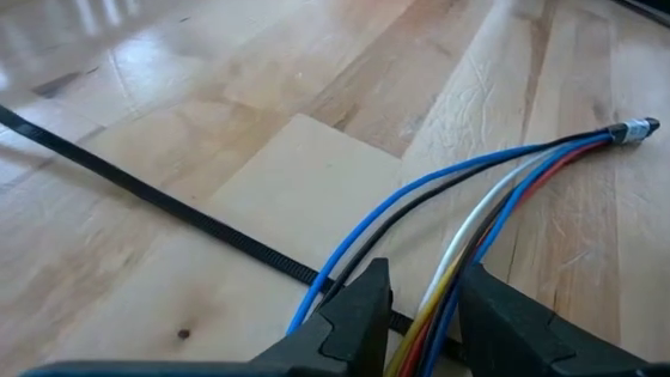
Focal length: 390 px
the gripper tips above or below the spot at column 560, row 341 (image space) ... Above.
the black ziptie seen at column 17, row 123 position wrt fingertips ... Left by 13.9 cm, then up by 3.9 cm, then forward by 4.1 cm.
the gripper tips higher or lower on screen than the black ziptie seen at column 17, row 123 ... Lower.
